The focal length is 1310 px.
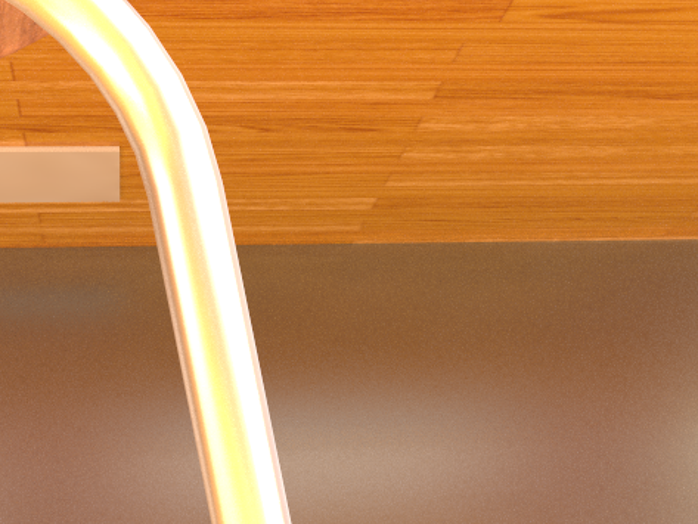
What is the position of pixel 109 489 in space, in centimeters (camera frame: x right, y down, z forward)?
(-18, 17, 96)

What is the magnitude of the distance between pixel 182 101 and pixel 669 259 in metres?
0.93

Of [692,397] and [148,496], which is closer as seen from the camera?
[148,496]

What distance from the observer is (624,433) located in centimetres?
104

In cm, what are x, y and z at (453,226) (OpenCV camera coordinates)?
(8, -3, 102)

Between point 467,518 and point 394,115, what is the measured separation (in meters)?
0.35

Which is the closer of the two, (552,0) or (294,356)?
(552,0)

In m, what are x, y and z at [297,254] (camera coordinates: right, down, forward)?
(-0.04, -0.01, 1.04)

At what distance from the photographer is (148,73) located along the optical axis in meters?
0.20

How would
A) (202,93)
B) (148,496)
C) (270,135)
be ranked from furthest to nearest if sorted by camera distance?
(148,496)
(270,135)
(202,93)

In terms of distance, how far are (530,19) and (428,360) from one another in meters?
0.39

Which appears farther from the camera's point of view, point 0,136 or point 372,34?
point 0,136

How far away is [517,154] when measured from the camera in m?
0.88

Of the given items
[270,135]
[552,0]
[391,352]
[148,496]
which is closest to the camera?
[552,0]

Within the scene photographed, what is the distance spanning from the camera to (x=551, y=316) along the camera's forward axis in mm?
1056

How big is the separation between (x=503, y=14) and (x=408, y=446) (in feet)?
1.36

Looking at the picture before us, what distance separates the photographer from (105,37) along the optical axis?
0.20 meters

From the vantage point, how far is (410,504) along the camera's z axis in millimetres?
992

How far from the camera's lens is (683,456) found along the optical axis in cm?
104

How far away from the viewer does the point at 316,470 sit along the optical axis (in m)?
0.99

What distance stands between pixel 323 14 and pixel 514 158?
0.83ft

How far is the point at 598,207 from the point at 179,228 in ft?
2.72

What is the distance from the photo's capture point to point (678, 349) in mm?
1067
